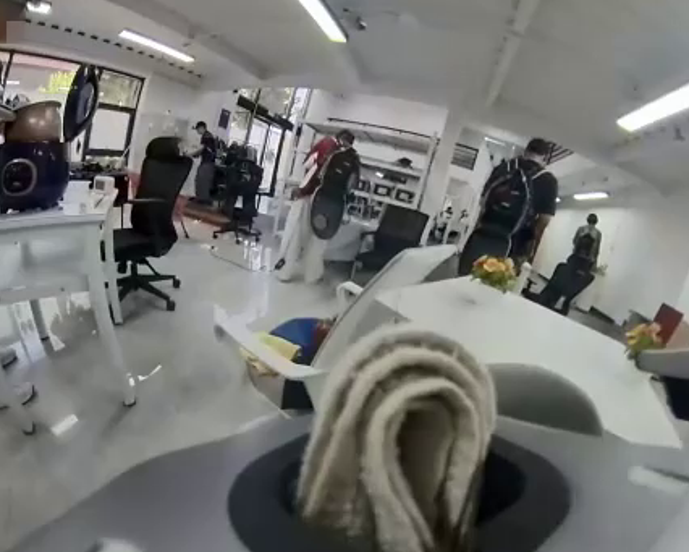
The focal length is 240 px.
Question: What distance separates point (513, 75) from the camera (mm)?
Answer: Point (513, 75) sits about 1896 mm away.

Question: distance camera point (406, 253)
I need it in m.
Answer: Depth: 0.376 m.

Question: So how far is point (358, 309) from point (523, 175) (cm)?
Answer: Roughly 158.8 cm in a straight line.

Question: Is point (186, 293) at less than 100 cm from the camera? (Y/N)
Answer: N.

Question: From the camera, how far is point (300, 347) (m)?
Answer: I'd say 0.711 m.

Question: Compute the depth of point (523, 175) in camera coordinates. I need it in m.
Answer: Depth: 1.287 m.

